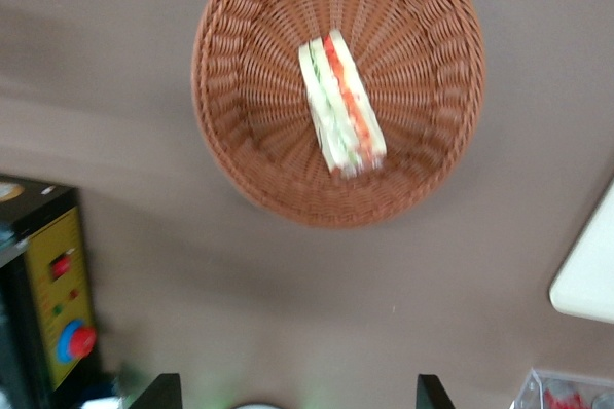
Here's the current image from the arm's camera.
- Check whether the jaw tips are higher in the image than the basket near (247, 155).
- no
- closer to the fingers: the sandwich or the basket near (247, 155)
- the sandwich
